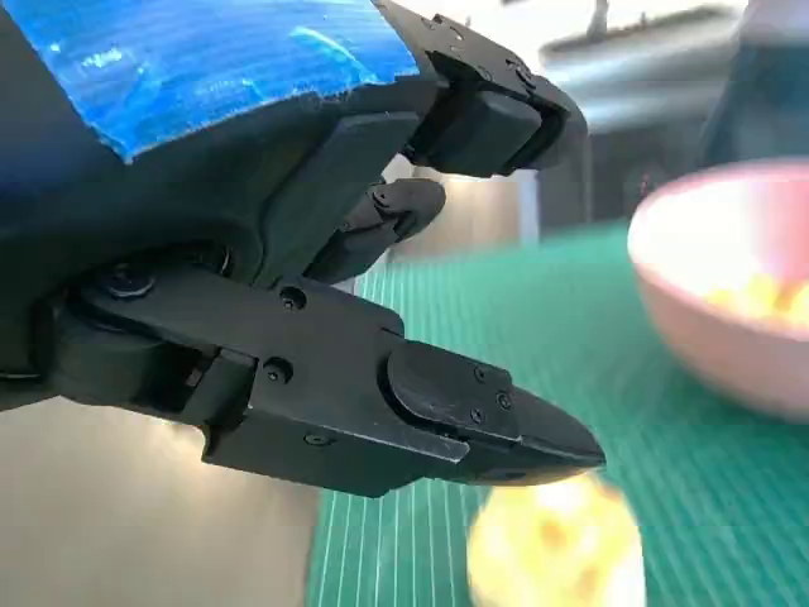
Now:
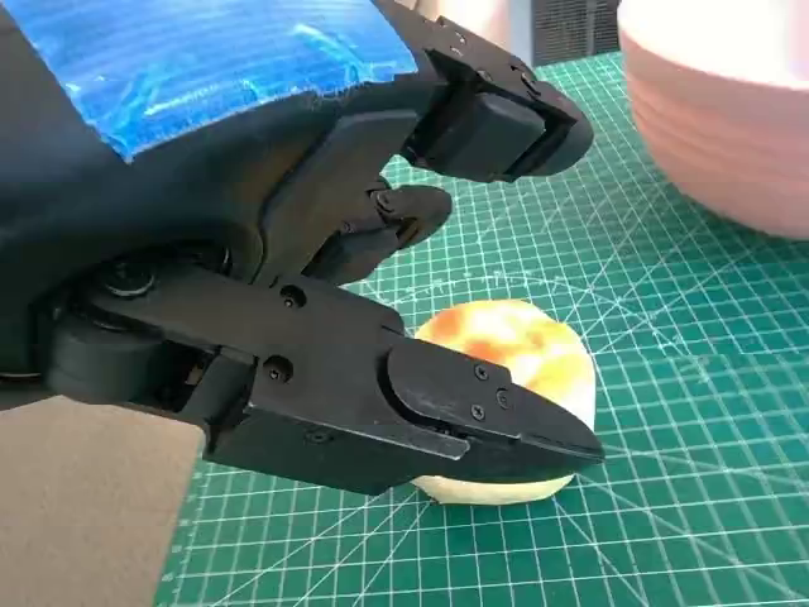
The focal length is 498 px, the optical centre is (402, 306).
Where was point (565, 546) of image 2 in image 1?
out of view
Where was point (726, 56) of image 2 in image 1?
[710, 251]
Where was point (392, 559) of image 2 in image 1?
out of view
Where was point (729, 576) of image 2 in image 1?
out of view
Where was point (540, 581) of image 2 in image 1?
out of view
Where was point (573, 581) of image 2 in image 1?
out of view
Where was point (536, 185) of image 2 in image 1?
[563, 348]
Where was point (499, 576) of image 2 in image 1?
out of view
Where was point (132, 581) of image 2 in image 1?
out of view
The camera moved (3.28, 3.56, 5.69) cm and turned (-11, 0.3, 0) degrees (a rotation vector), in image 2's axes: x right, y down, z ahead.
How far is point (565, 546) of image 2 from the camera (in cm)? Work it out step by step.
Match in image 1: out of view, so can't triangulate
Depth ≈ 16.1 cm
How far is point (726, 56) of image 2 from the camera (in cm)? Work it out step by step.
Match in image 1: (710, 251)
Lens distortion: small
Without the rotation = (710, 251) rotated by (11, -0.3, 0) degrees = (719, 151)
Disparity in y = 151 - 56 = 95 px
Pixels from centre = 151 - 306 = -155 px
Depth = (focal length * move down - pixels from centre * move ahead) / disparity = (498 * 3.56 - (-155) * 5.69) / 95 = (1772.88 - (-881.95)) / 95 = 2654.83 / 95 = 27.9 cm
